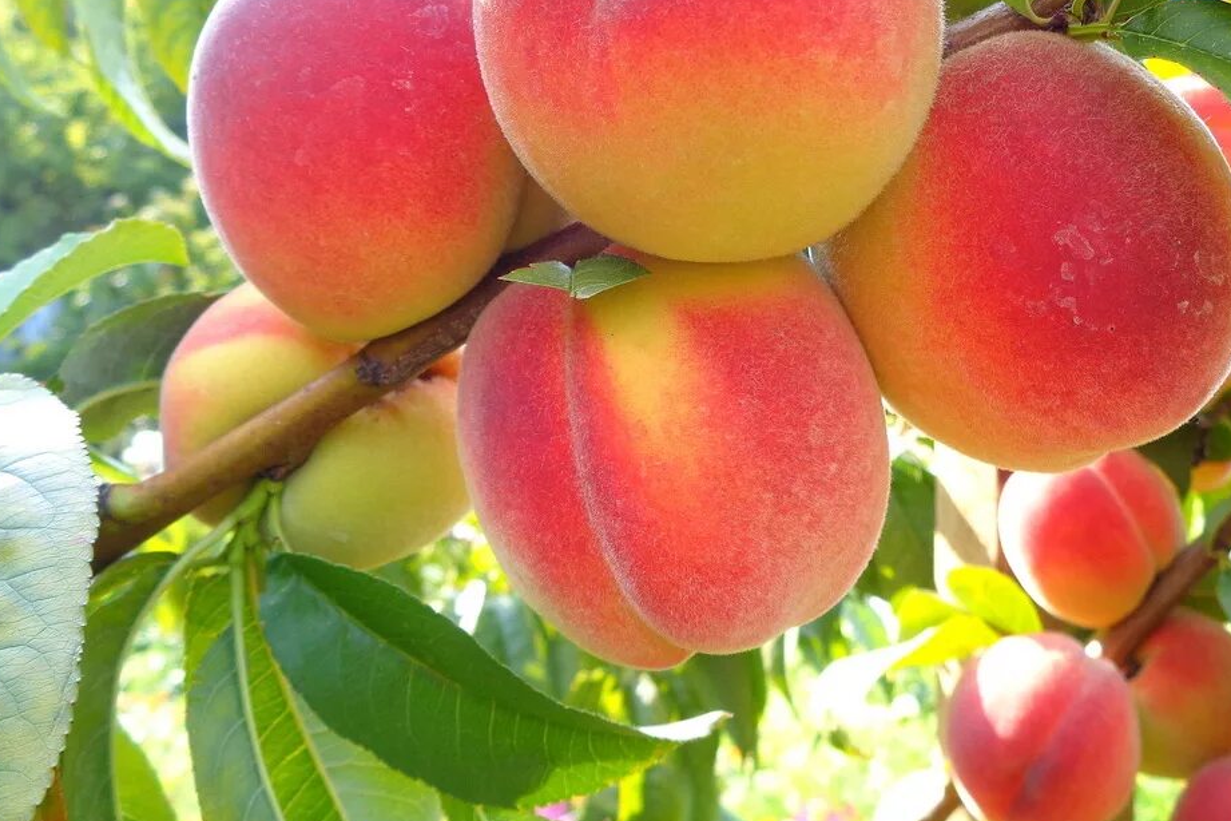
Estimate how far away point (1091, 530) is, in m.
0.33
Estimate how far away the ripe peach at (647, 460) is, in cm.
16.6
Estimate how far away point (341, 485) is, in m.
0.23
